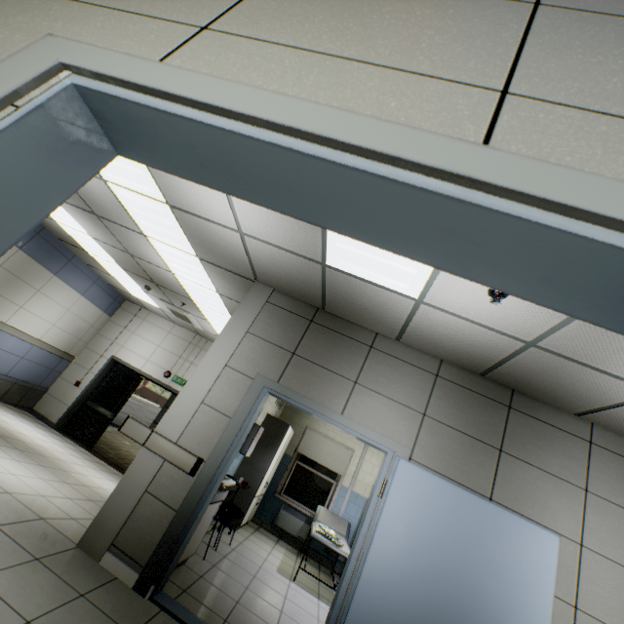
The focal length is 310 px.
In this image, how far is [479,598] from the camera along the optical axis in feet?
8.46

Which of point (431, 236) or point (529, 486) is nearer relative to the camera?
point (431, 236)

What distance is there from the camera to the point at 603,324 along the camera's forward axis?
0.64 metres

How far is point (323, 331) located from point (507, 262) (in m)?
3.33

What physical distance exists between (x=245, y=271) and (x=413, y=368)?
2.47 meters

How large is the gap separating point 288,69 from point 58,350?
414 inches

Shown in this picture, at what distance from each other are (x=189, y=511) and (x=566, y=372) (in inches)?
149

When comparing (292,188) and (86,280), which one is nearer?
(292,188)

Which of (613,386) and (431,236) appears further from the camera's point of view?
(613,386)

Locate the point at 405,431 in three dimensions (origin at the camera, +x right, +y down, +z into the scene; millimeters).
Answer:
(1003, 1286, 3359)

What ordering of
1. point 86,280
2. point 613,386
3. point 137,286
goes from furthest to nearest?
point 86,280 > point 137,286 > point 613,386

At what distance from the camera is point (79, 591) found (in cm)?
243

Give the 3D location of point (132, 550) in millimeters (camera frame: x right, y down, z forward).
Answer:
(-1695, 2246, 2939)

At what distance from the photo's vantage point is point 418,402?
3.50 metres

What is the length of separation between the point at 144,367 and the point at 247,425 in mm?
6953

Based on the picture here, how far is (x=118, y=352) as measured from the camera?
30.3ft

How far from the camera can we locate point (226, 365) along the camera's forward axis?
3.76m

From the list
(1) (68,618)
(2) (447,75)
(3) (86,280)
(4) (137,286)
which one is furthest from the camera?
(3) (86,280)

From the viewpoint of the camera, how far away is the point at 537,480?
3117mm

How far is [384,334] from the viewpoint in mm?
3850

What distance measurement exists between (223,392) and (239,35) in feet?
10.9

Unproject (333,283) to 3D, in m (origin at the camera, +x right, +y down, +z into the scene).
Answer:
(0.24, -0.31, 3.39)

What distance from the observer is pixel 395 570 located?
2723mm
